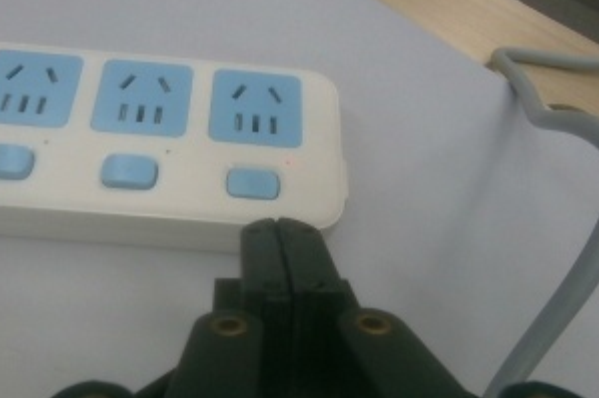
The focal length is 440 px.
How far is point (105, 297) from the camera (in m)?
0.160
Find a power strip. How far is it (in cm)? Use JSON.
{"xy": [31, 141], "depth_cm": 15.0}
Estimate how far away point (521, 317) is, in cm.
17.0
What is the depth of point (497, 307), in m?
0.171
